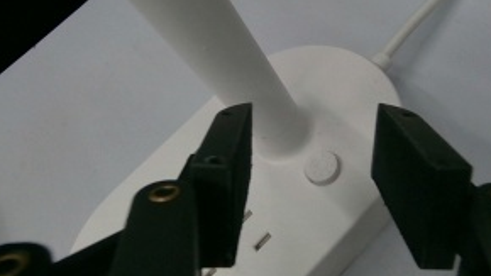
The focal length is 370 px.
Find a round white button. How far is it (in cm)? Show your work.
Pixel: (322, 165)
Edge pixels: (310, 180), (335, 155)
Size in the image = √((335 − 310)² + (180 − 155)²) = 35 px
Actual size ≈ 1.4 cm
Distance = focal length × actual size / size in the image = 370 × 1.4 / 35 = 14.8 cm
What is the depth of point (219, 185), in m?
0.070
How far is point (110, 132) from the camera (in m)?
0.254
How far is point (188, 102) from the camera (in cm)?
23.8
